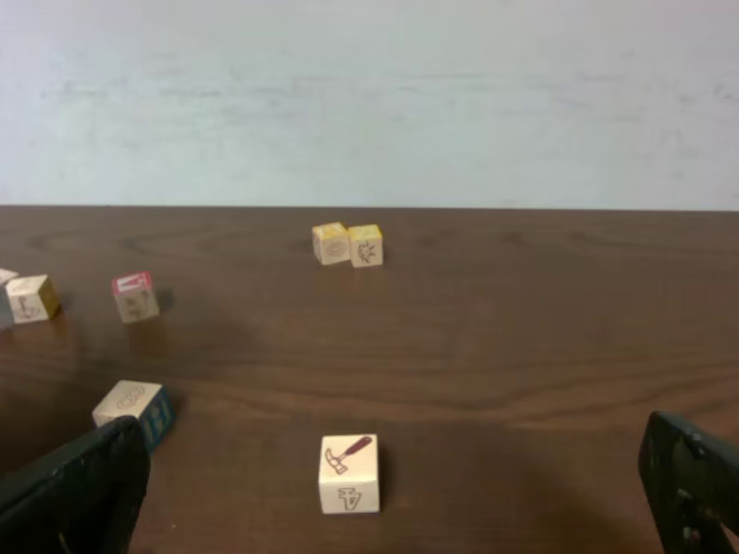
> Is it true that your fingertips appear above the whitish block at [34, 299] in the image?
No.
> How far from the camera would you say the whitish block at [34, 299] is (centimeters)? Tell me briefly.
Roughly 40.9 cm from the viewpoint.
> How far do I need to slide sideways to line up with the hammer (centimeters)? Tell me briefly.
I'd say 1.0 cm left.
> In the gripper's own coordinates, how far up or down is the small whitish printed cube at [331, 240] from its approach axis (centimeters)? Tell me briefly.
Move the gripper 9.9 cm down.
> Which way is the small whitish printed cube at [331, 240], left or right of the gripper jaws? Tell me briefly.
Looks like left.
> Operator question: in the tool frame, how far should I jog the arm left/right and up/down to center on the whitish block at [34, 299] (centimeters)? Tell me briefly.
The gripper should go 29.0 cm left and 11.7 cm down.
